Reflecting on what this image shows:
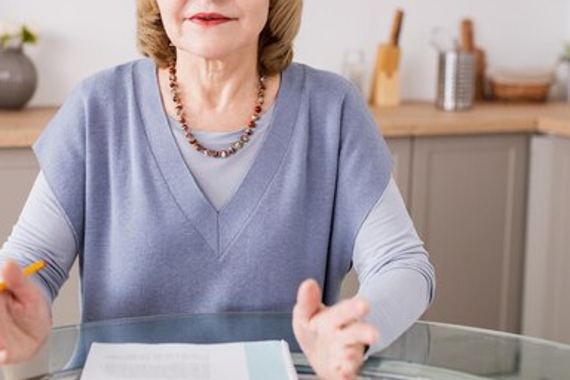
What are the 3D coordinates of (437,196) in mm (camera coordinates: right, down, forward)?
(488, 20, 2982)

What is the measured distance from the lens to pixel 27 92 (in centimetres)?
281

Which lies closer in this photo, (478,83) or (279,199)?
(279,199)

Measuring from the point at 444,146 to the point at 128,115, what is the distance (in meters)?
1.66

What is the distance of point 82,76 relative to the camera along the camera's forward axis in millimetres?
3034

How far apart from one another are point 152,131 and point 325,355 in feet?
1.70

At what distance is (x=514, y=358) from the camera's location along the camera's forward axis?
1.32 metres

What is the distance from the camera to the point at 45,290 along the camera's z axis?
4.40 ft

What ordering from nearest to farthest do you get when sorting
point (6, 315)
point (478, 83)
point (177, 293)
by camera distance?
point (6, 315) < point (177, 293) < point (478, 83)

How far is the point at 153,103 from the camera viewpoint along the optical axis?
1497mm

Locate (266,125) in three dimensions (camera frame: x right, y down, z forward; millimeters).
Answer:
(-31, -107, 1516)

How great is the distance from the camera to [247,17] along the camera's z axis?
143 centimetres

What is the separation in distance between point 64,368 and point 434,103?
2517mm

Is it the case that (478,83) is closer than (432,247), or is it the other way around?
(432,247)

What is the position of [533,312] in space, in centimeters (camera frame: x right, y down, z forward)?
(84, 41, 317)

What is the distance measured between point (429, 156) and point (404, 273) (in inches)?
64.1

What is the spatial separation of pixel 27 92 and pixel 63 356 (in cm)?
176

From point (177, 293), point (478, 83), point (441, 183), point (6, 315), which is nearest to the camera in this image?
point (6, 315)

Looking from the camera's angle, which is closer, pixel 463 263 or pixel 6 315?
pixel 6 315

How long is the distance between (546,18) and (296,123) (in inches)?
98.6

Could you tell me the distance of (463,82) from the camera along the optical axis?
10.7ft

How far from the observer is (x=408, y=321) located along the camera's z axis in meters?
1.34

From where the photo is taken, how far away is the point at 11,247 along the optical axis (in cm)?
137
